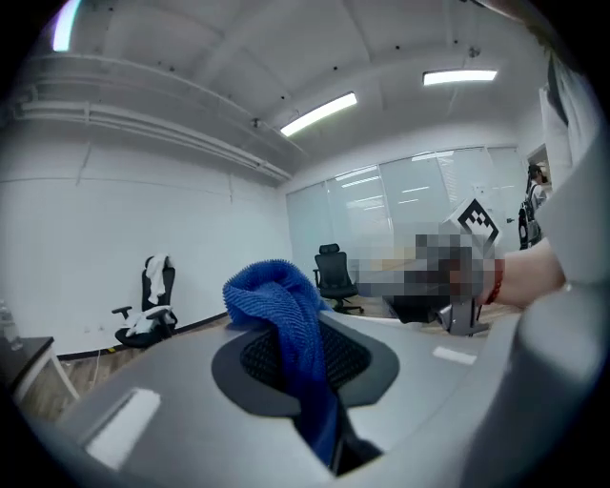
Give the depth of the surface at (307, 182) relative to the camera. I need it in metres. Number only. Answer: 3.155
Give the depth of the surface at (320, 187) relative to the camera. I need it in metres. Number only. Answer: 3.013
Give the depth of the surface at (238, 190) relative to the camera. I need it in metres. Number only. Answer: 2.693
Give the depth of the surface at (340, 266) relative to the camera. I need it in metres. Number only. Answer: 2.161
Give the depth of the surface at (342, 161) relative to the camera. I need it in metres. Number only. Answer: 2.688
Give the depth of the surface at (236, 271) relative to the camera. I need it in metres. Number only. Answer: 2.468
